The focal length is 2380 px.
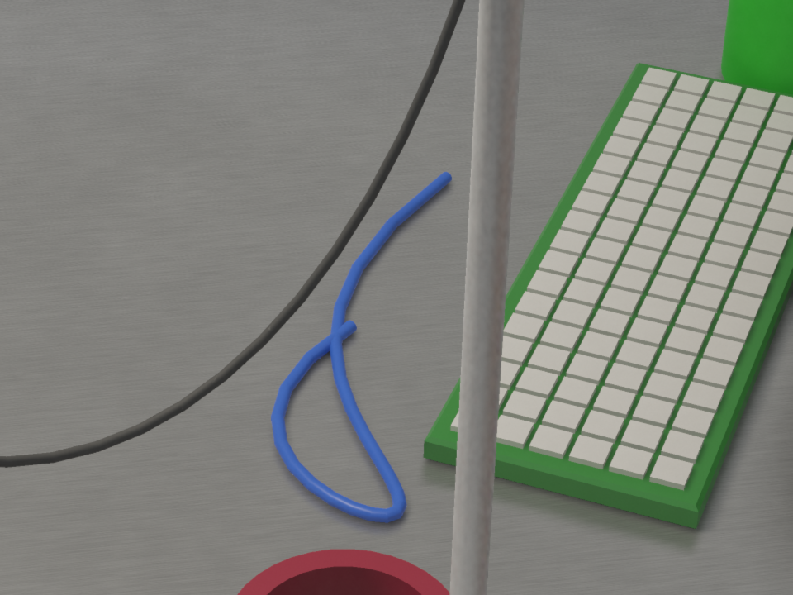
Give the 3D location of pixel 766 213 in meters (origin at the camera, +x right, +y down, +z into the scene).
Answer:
(0.193, -0.044, 1.237)

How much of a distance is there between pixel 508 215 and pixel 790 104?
0.63 meters

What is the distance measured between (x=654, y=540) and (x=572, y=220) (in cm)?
22.5

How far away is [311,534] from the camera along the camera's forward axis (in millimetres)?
1060

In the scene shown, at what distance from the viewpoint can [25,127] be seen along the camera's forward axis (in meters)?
1.32

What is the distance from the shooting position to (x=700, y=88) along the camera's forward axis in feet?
4.38

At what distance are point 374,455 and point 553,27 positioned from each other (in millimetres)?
411

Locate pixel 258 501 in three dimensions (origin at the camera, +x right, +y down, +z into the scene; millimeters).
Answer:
(-63, 92, 1076)

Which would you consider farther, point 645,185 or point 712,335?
point 645,185

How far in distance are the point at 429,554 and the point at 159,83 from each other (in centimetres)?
41.4

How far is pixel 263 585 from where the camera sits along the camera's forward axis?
0.96 metres

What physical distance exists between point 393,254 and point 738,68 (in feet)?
0.84

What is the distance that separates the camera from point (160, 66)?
4.499ft

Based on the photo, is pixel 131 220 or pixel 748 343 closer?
pixel 748 343

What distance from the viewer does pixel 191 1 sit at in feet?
4.70

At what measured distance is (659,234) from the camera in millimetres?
1220

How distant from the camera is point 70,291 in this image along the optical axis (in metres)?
1.20

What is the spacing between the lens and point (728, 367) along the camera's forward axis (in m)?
1.13

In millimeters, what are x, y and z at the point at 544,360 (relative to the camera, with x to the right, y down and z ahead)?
(71, 30, 1135)

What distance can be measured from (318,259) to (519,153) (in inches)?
5.85
